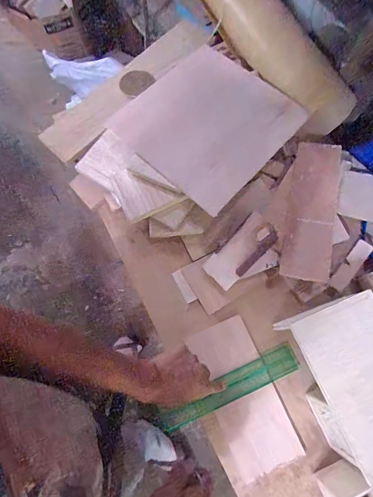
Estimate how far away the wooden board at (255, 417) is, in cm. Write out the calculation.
Edge pixels: (203, 330), (270, 471)
Actual size ≈ 27.7 cm
Apparent size = √((270 - 203)² + (471 - 330)²) = 156 px
Focal length ≈ 310 px
Distance = focal length × actual size / apparent size = 310 × 27.7 / 156 = 55.0 cm
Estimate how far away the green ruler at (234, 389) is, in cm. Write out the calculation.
Edge pixels: (160, 422), (293, 355)
Actual size ≈ 26.2 cm
Apparent size = √((293 - 160)² + (422 - 355)²) = 149 px
Distance = focal length × actual size / apparent size = 310 × 26.2 / 149 = 54.5 cm
